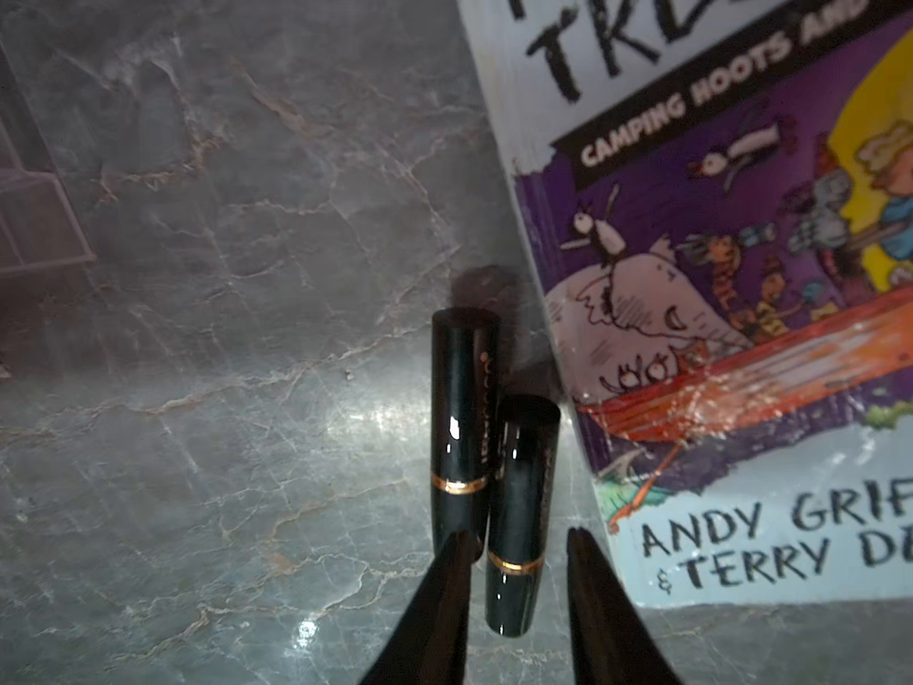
### For reaching the book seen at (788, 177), does the black lipstick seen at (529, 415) go up or down in the picture?
up

### Where the black lipstick is the reference, is the book right or left of it in the photo?
right

